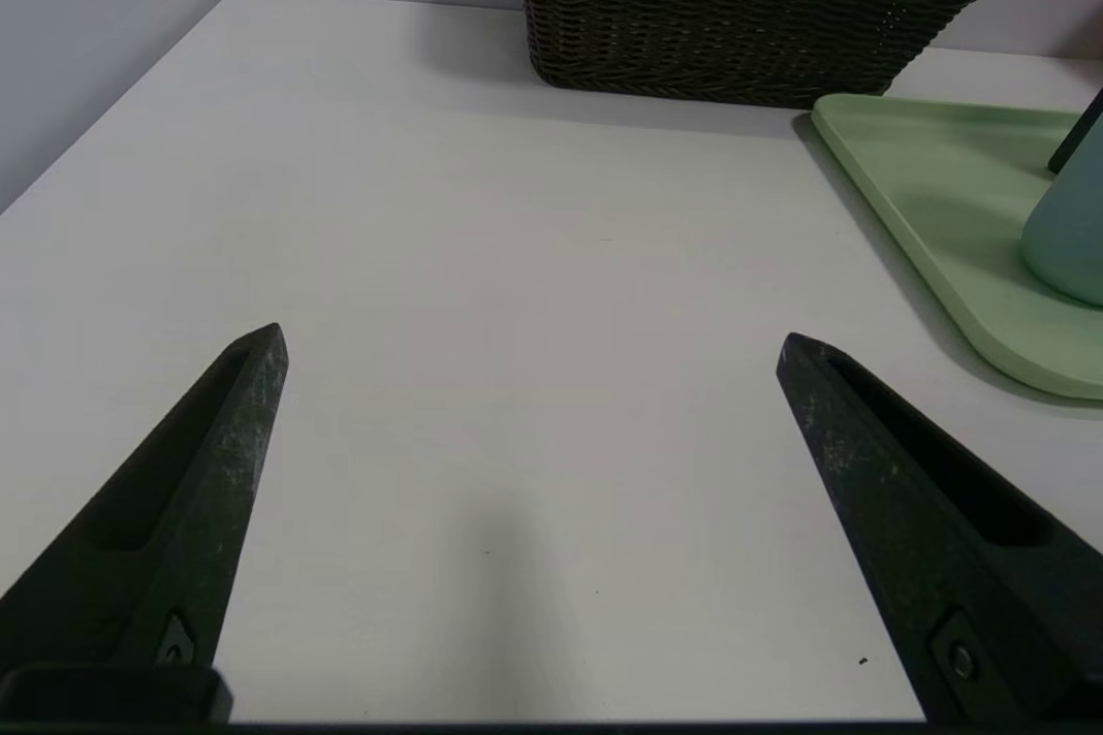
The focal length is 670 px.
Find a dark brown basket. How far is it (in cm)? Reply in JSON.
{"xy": [738, 43], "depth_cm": 40.4}
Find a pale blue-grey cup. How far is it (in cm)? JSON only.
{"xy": [1093, 219], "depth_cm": 28.3}
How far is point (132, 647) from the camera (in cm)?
6.4
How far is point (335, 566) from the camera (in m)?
0.190
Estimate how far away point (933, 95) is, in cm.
48.3
